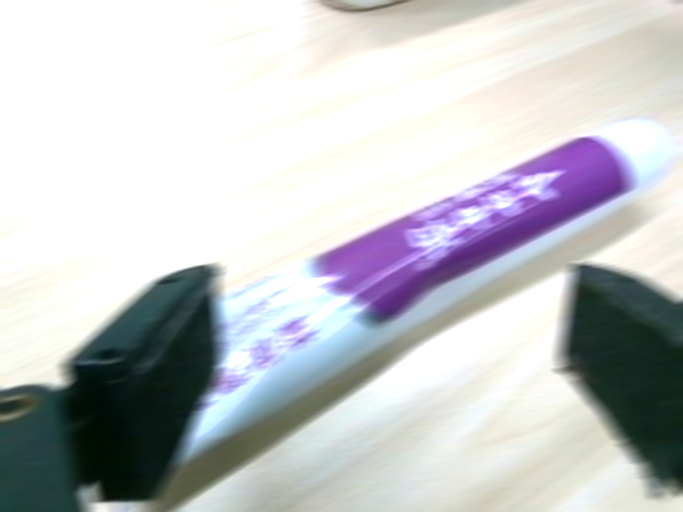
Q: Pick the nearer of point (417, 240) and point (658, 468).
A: Point (658, 468)
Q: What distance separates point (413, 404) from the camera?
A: ~13.1 cm
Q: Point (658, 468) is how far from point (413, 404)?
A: ~6.9 cm
